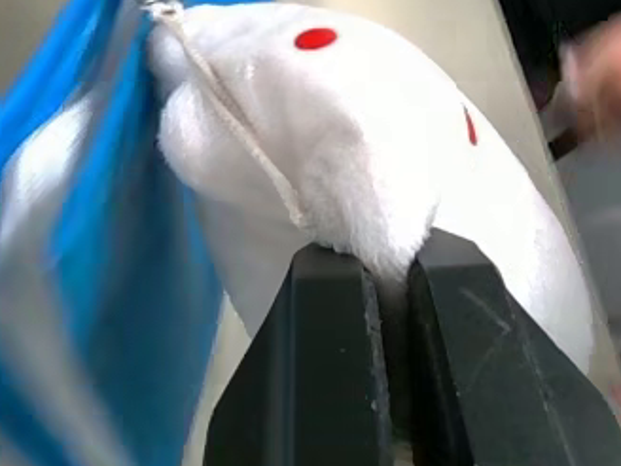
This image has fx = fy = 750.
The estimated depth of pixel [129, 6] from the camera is 128 millimetres.
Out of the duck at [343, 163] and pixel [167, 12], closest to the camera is the duck at [343, 163].
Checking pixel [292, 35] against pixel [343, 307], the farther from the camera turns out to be pixel [292, 35].
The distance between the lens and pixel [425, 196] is 85 millimetres.
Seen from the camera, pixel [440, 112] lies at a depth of 101 millimetres.
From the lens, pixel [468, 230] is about 94 millimetres away.
